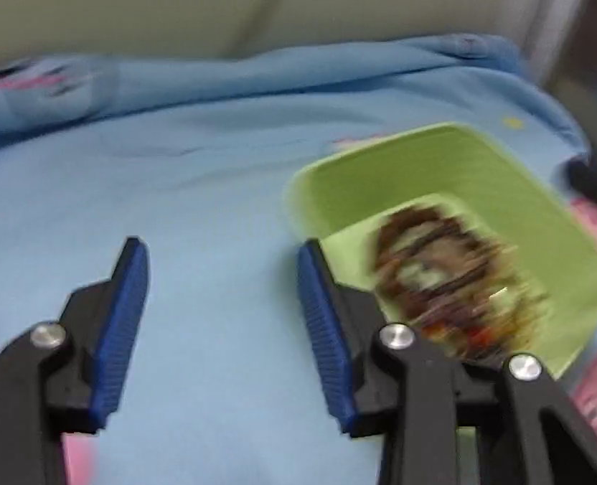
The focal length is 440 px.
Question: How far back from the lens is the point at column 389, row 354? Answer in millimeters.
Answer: 77

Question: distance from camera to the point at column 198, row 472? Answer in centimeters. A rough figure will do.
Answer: 18

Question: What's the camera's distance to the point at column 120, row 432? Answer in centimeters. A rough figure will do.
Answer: 18

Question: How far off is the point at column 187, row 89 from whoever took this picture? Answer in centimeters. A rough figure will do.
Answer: 30

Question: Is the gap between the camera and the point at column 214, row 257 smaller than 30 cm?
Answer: yes

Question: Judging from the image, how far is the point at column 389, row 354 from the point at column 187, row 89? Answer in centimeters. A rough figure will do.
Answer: 28

